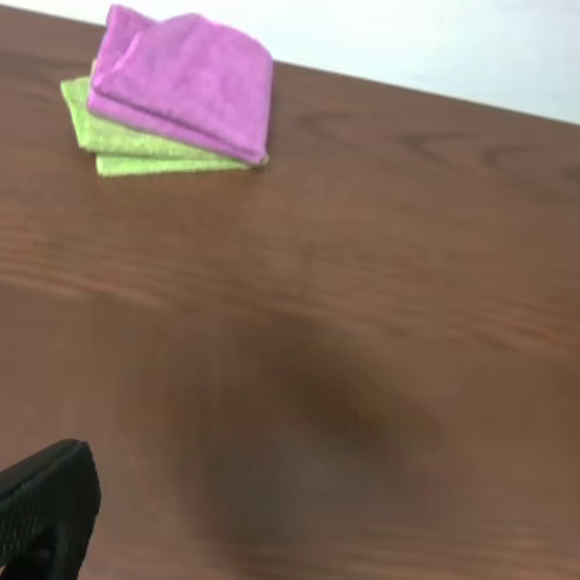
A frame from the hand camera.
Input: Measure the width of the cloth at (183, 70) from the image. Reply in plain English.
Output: About 5.6 inches.
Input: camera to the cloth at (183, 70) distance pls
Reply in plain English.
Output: Around 18.5 inches.
